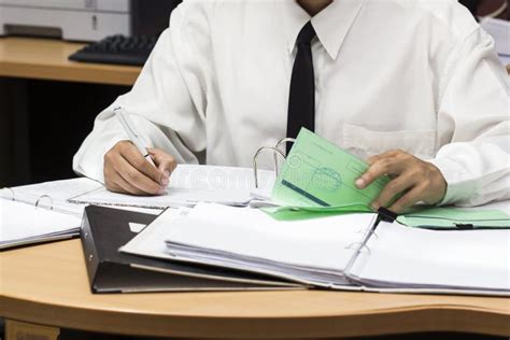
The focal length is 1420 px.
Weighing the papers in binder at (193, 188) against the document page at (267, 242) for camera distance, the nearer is the document page.
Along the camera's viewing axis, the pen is 2.08 metres out.
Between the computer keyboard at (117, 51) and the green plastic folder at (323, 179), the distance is 1.03 metres.
